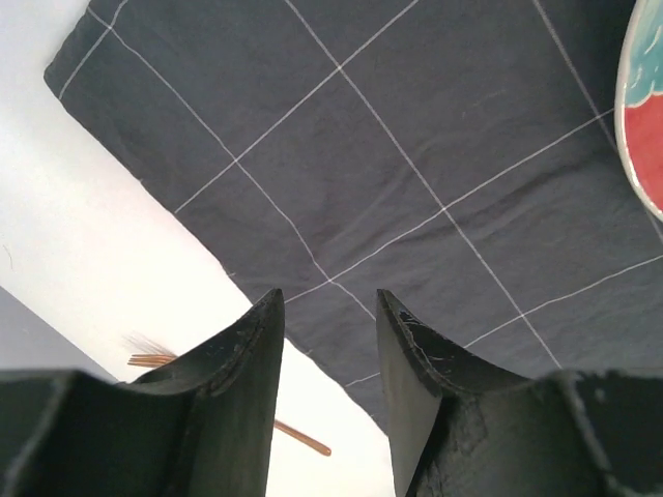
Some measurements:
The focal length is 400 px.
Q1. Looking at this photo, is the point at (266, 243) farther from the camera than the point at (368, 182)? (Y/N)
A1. Y

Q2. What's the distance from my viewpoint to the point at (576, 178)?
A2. 21.3 centimetres

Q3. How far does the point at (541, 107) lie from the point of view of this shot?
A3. 19.8 centimetres

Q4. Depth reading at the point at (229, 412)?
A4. 7.1 centimetres

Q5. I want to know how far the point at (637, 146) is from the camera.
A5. 17.8 centimetres

